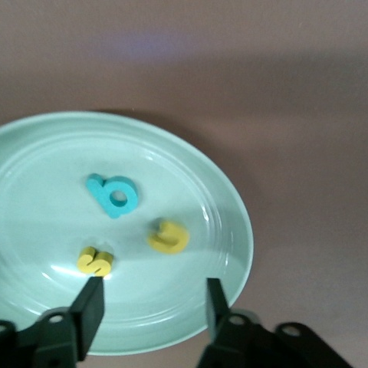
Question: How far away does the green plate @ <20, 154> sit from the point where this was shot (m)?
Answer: 0.167 meters or so.

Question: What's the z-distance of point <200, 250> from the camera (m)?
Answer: I'd say 0.213 meters.

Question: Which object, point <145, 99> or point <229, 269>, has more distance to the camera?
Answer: Probably point <229, 269>.

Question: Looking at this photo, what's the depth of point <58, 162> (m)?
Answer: The camera is 0.175 meters from point <58, 162>.

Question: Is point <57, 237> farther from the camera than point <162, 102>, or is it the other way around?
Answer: Point <57, 237> is more distant.

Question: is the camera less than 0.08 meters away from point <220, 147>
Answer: No

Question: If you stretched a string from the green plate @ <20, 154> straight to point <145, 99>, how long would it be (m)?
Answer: ~0.078 meters

